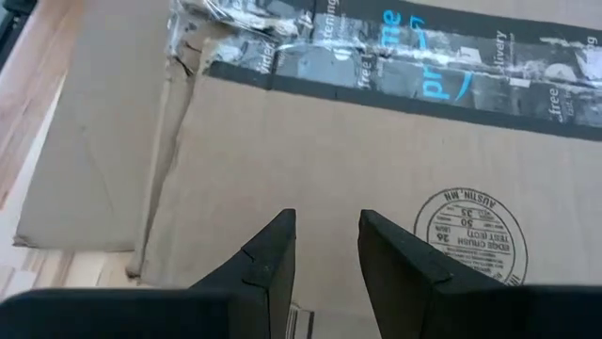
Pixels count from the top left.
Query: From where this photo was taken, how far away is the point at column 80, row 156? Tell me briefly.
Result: The point at column 80, row 156 sits about 244 mm away.
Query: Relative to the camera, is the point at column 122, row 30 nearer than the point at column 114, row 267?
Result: no
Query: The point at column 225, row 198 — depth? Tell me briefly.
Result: It's about 238 mm away.
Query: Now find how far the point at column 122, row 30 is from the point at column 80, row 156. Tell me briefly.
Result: Around 119 mm.
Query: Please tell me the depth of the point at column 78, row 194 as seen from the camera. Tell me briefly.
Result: 237 mm from the camera.
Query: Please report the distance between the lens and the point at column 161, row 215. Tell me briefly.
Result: Somewhere near 236 mm.
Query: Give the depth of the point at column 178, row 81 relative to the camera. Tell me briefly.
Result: 264 mm, roughly.
